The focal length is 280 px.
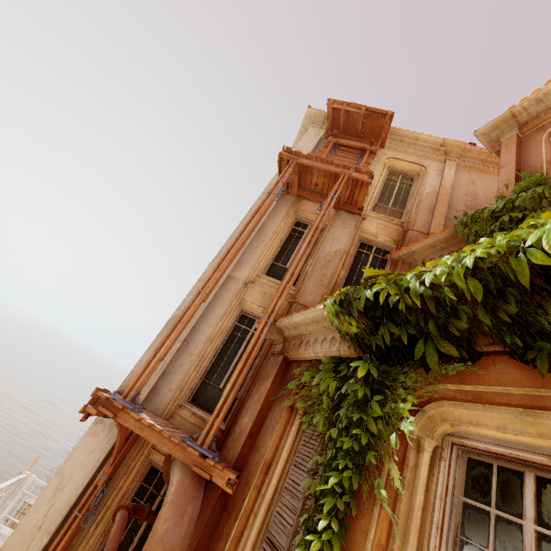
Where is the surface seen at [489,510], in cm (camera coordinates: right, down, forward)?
(164, 181, 212)

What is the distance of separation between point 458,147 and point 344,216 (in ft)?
17.8

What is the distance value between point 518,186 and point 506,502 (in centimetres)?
597

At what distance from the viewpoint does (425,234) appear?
8.50m

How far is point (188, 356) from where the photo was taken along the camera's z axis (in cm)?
661

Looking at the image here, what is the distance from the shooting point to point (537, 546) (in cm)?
183

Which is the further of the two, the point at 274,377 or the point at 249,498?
the point at 274,377

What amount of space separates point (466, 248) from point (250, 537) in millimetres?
4363

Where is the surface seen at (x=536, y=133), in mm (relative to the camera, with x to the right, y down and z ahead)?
(6606, -3580, 6965)

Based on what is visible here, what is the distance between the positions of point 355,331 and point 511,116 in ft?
27.6

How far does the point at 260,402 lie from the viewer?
16.1ft

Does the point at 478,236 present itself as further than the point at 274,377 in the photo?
Yes

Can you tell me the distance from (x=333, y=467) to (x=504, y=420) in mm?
1592

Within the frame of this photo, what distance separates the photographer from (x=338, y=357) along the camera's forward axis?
13.3 feet

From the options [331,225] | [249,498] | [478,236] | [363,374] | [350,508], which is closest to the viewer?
[350,508]

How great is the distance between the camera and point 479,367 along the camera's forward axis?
239 centimetres

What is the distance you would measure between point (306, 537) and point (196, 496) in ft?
6.98

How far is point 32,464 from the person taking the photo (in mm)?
25891

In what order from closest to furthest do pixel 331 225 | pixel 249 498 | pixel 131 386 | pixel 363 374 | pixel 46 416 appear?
pixel 363 374 < pixel 249 498 < pixel 131 386 < pixel 331 225 < pixel 46 416

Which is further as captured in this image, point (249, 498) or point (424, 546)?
point (249, 498)

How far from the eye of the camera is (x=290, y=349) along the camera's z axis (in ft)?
17.6

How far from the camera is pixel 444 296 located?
2.37 meters

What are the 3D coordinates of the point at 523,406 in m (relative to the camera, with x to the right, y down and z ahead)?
(1.80, 0.95, 2.00)
